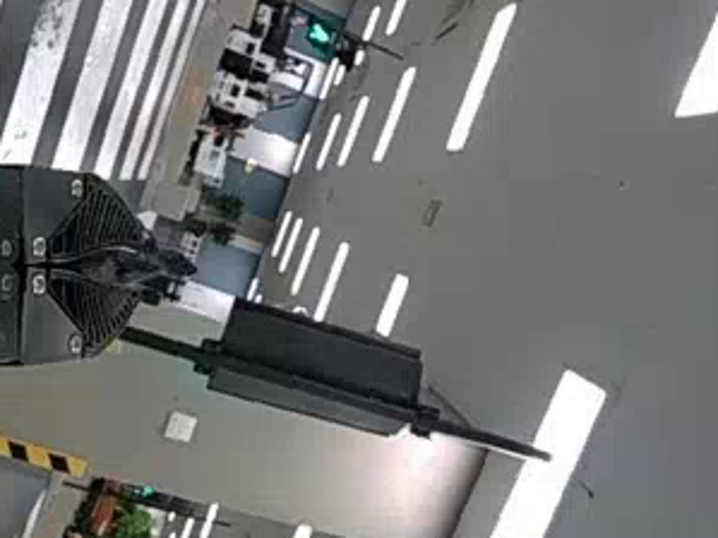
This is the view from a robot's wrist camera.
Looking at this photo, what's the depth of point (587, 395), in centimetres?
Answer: 223.4cm
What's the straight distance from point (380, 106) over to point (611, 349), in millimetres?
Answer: 5101mm
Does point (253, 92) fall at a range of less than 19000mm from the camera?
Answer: Yes
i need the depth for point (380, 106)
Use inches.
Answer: 261.9in
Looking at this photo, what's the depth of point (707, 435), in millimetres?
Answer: 1749mm
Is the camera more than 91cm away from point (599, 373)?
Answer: Yes
